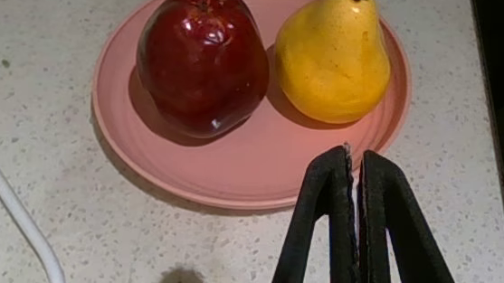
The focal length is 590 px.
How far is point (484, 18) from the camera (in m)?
0.406
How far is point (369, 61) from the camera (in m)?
0.318
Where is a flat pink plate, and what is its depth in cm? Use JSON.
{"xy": [252, 163], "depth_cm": 33.5}
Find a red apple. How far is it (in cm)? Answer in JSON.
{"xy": [202, 58], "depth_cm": 28.7}
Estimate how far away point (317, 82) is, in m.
0.327
